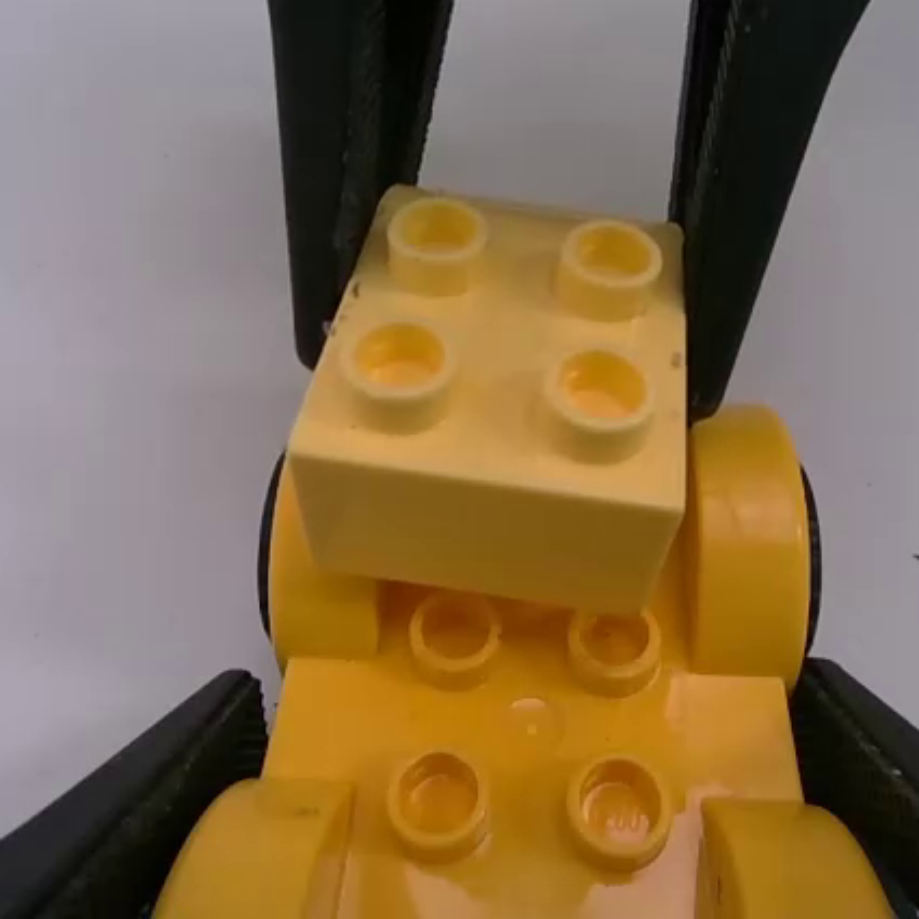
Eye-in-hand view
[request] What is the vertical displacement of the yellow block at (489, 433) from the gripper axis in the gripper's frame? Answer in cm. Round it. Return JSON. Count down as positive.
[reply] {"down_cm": -4}
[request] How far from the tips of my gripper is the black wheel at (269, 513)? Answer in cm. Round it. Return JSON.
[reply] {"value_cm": 4}
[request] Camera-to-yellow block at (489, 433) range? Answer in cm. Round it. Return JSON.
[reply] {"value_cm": 7}
